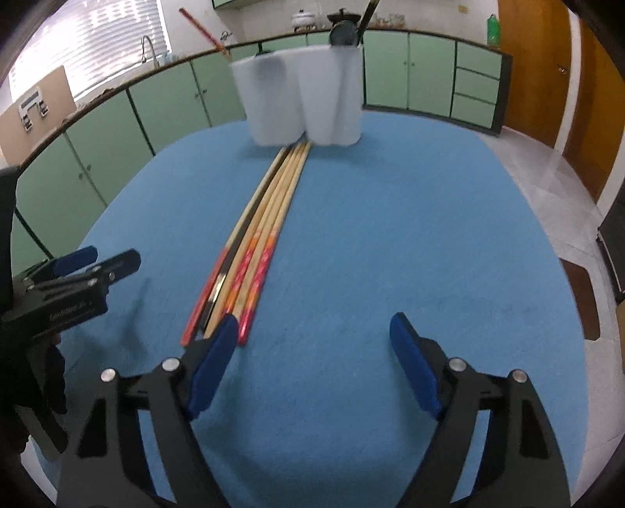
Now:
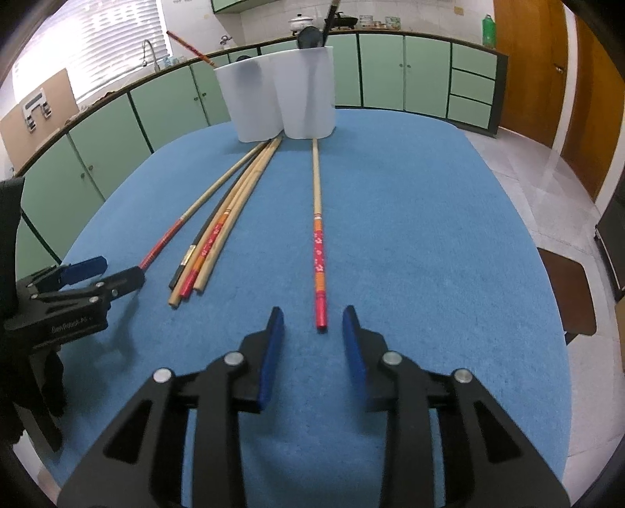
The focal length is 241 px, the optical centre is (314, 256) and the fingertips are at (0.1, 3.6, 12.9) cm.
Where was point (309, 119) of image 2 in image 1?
[338, 124]
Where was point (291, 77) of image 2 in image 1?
[319, 76]
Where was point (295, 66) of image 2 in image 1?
[325, 64]
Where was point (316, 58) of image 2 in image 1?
[349, 56]
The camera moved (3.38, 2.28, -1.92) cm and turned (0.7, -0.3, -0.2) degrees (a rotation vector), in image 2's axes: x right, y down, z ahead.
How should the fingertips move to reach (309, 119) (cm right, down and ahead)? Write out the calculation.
In image 1: (338, 124)
Lens distortion: too large to triangulate
Depth by eye ≈ 26.4 cm
Right of the camera ≈ -0.5 cm
Down from the camera ≈ -16.9 cm
From the fingertips = (right, down, depth) - fingertips = (-0.5, -16.9, 26.4) - (0.1, 3.6, 12.9) = (-0.6, -20.5, 13.5) cm
Would closing now pinch that exact spot? no
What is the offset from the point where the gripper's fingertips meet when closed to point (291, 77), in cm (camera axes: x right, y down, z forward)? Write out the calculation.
In image 1: (319, 76)
Lens distortion: too large to triangulate
Depth by eye ≈ 22.0 cm
Right of the camera ≈ -2.7 cm
Down from the camera ≈ -20.7 cm
From the fingertips = (right, down, depth) - fingertips = (-2.7, -20.7, 22.0) - (0.1, 3.6, 12.9) = (-2.8, -24.3, 9.1) cm
Would closing now pinch that exact spot? no
